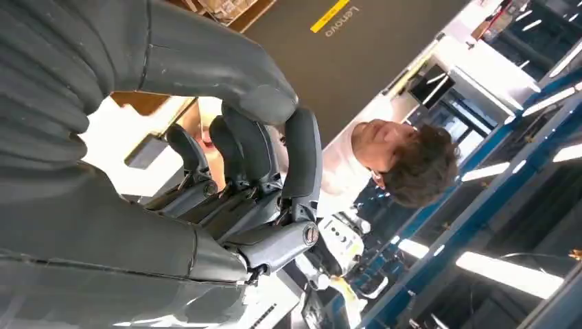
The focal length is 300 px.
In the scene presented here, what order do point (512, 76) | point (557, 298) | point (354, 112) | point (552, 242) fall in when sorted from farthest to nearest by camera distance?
point (512, 76), point (552, 242), point (557, 298), point (354, 112)

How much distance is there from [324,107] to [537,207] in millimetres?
3969

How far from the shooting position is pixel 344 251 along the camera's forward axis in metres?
2.05

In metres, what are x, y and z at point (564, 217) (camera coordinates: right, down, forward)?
(2.683, 0.502, 2.893)

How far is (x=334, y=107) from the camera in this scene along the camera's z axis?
1.258 feet

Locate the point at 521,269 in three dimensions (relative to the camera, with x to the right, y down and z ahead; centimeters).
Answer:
(185.0, 82.4, 236.1)

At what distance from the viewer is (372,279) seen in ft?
7.01

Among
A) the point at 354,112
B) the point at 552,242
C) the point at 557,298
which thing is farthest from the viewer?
the point at 552,242

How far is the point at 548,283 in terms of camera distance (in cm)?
205.0

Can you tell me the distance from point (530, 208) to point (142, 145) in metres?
4.16

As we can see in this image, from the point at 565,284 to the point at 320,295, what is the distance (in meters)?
3.76

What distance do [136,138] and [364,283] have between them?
2.04 metres

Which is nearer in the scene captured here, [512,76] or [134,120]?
[134,120]

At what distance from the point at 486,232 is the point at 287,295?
10.982 feet

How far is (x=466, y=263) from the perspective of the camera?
3074mm

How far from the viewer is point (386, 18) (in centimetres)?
40.5

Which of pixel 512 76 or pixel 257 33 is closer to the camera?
pixel 257 33

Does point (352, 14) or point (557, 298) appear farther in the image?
point (557, 298)

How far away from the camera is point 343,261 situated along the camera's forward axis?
204.0 cm

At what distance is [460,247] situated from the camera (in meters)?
3.83

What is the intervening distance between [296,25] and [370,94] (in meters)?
0.16

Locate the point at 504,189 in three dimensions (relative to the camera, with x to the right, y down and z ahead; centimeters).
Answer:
(275.1, 29.5, 379.8)

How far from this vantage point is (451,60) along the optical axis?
3112 mm
